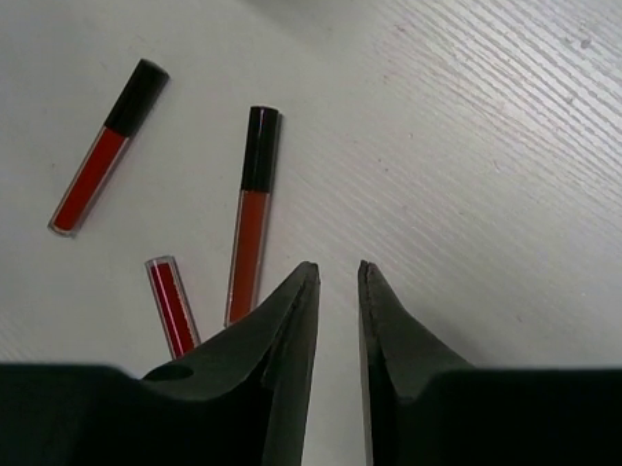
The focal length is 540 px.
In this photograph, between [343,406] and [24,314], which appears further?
[24,314]

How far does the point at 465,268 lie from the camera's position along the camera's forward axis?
0.222 meters

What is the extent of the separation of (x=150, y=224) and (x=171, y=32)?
0.098 metres

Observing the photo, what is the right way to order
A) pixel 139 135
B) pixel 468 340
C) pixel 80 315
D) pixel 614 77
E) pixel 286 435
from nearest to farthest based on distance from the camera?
pixel 286 435 < pixel 614 77 < pixel 468 340 < pixel 139 135 < pixel 80 315

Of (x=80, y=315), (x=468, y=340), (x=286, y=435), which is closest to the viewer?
(x=286, y=435)

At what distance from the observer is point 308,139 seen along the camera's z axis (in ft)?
0.811

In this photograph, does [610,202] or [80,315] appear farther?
[80,315]

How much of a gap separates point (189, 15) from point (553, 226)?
7.84 inches

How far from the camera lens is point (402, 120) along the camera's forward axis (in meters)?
0.230

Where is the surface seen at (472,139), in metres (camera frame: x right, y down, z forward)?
(0.067, -0.039, 0.218)

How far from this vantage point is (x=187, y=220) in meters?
0.275

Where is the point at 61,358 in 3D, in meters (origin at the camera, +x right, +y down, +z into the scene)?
(-0.138, 0.069, 0.313)

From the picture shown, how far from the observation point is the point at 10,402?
35 millimetres

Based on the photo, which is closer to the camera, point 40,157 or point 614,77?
point 614,77

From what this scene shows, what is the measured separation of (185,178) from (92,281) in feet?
0.264

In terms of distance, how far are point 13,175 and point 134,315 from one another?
11.3cm

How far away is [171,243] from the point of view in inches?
11.02

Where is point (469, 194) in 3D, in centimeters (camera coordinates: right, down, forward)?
(6.6, -1.6, 22.0)

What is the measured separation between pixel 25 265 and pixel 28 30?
132mm

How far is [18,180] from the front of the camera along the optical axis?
319 millimetres

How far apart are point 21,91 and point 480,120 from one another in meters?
0.256

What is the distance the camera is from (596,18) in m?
0.197

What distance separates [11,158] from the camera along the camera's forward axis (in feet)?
1.052
